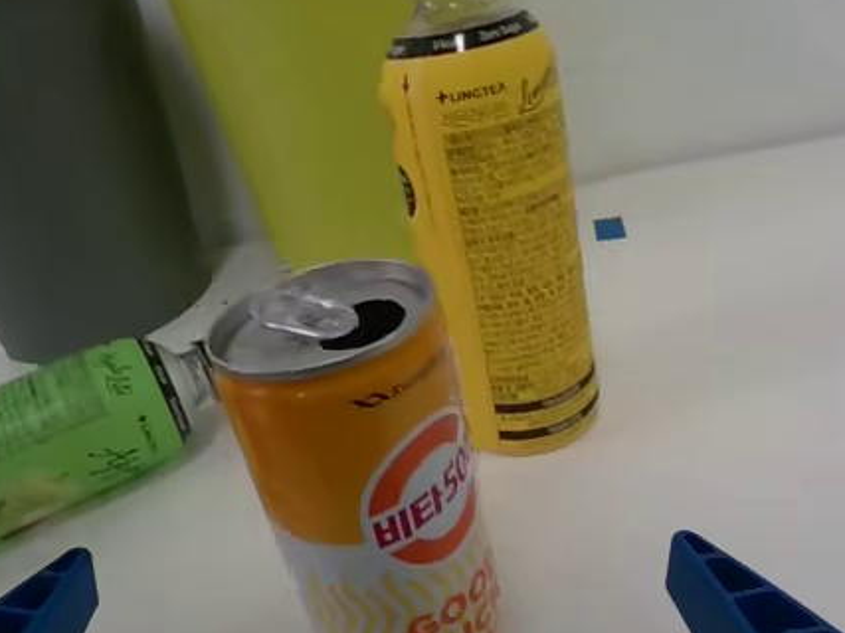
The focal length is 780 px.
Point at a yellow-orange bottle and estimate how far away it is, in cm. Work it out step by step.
Pixel: (479, 141)
Edges: (407, 195), (566, 160)
Size in the image = √((566 − 407)² + (195 − 160)²) = 163 px
Real size ≈ 5.8 cm
Depth = focal length × real size ÷ size in the image = 780 × 5.8 ÷ 163 = 27.8 cm
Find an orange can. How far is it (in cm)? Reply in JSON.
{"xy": [351, 418], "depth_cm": 15.4}
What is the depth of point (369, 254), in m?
0.463
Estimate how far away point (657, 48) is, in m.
0.549
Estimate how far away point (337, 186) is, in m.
0.442
